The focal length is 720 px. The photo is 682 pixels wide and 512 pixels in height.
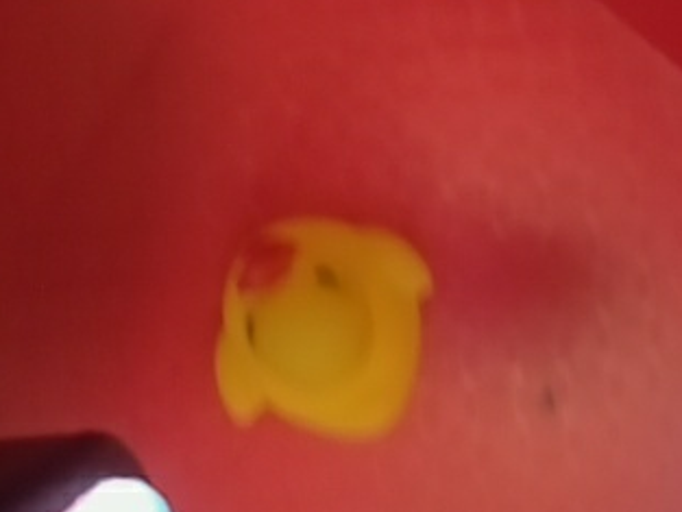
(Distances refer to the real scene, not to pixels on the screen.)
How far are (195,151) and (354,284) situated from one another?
0.123ft

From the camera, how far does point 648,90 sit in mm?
122

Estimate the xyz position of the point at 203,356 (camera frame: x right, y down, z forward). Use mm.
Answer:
(-24, 18, 134)

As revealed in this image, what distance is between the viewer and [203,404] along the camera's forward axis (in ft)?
0.442

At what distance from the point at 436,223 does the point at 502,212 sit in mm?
12

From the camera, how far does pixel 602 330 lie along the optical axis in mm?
127

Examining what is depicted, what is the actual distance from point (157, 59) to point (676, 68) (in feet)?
0.306

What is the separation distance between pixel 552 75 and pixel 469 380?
5.7 cm

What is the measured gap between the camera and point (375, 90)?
12.7cm

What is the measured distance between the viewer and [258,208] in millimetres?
131

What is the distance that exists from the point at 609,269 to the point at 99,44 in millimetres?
100

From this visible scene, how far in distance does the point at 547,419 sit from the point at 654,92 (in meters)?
0.063

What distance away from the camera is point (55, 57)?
13.2cm

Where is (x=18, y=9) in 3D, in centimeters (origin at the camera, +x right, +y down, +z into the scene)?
(-5.8, -4.4, 13.1)

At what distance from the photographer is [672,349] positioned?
0.415ft

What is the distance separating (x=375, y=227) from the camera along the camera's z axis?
0.128 metres

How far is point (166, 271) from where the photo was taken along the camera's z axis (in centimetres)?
13.3

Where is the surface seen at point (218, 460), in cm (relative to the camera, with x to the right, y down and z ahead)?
(-2.2, 3.7, 13.6)
